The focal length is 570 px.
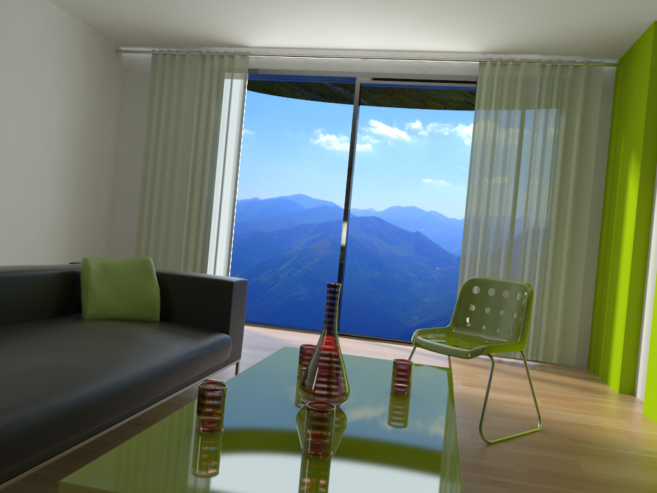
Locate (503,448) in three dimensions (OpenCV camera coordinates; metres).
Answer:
(0.81, 0.93, 2.64)

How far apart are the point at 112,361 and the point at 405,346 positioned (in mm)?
3378

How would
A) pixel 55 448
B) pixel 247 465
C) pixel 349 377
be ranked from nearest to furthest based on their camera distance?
1. pixel 247 465
2. pixel 55 448
3. pixel 349 377

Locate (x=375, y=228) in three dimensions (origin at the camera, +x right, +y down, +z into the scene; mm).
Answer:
(951, -356, 11471)

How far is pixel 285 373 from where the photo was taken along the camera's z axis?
2.24 m

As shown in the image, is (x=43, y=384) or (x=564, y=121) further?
(x=564, y=121)

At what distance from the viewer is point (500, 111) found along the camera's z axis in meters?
4.97

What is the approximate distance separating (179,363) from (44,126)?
3276mm

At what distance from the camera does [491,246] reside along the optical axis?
4.93 m

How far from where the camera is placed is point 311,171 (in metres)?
11.5

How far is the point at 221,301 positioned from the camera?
309 cm

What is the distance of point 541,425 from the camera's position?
10.0ft

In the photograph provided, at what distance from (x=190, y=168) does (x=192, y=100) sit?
2.16 ft

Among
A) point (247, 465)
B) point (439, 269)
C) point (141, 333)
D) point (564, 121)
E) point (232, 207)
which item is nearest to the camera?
point (247, 465)

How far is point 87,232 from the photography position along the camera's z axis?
5.46 metres

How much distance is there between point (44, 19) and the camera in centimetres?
464

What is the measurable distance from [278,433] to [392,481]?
0.38 m

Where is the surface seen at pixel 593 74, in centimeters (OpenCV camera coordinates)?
(223, -145, 480)

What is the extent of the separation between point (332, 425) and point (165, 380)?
110 centimetres

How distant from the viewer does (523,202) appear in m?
4.89

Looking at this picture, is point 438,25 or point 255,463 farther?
point 438,25

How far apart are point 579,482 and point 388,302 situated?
9123 mm

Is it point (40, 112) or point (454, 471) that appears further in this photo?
point (40, 112)
